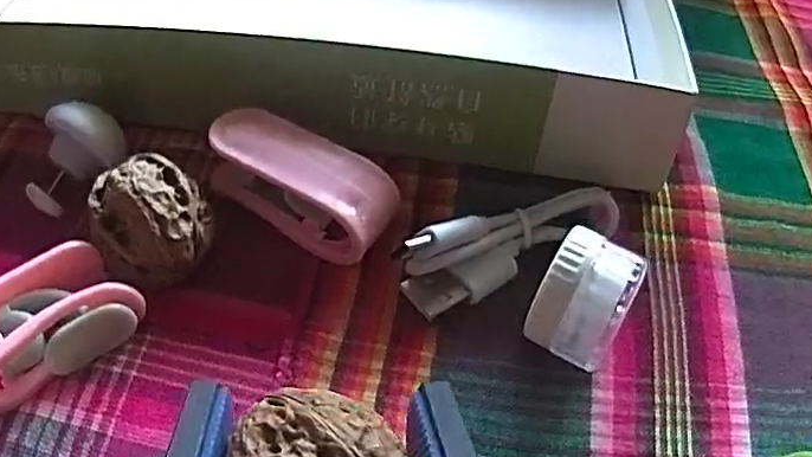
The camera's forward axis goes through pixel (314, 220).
pos of the pink clip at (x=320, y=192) relative to cam, x right, y down, z forward, in cm Answer: [0.2, -0.6, 16.4]
